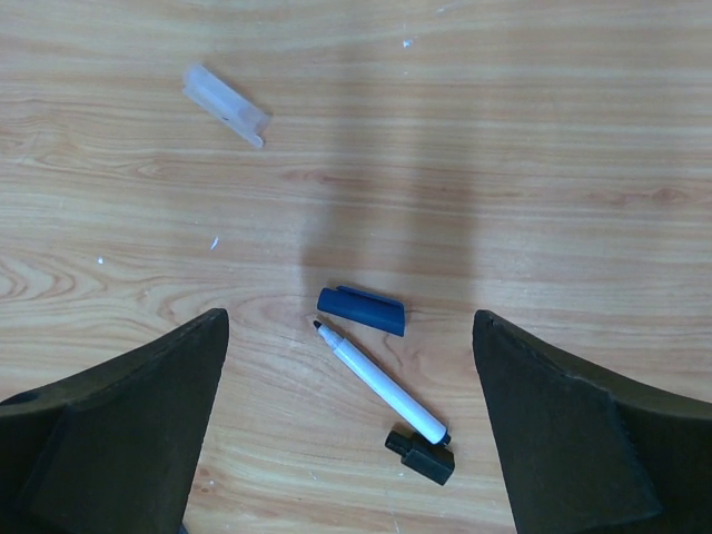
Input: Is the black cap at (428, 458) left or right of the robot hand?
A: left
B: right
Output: B: right
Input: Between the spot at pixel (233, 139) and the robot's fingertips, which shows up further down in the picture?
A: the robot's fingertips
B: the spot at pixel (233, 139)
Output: A: the robot's fingertips
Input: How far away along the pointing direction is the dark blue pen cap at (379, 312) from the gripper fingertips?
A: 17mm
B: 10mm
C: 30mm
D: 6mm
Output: C: 30mm
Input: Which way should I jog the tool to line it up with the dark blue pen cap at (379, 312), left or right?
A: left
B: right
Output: B: right
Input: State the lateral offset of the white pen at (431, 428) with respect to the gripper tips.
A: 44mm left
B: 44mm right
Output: B: 44mm right
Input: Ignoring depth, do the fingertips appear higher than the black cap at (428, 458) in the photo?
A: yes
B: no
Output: A: yes
